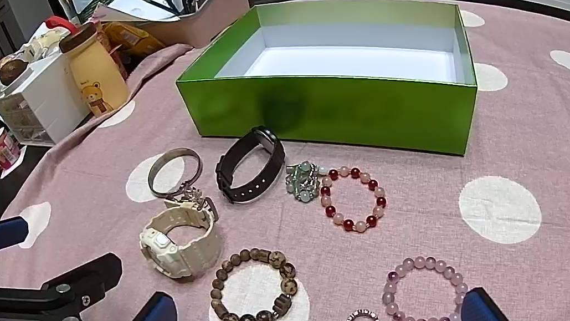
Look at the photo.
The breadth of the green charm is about 3 cm.
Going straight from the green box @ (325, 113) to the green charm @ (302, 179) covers 6 cm.
